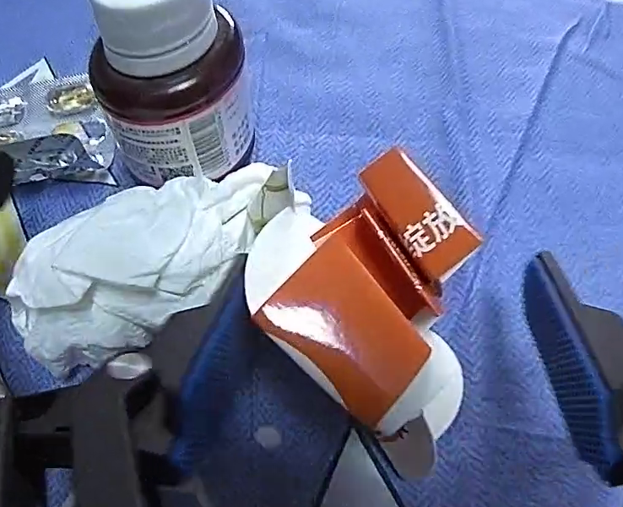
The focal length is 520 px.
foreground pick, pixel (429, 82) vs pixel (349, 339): pixel (349, 339)
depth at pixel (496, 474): 5 in
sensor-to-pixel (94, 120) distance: 7 in
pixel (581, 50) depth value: 7 in
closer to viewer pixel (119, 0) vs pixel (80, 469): pixel (80, 469)
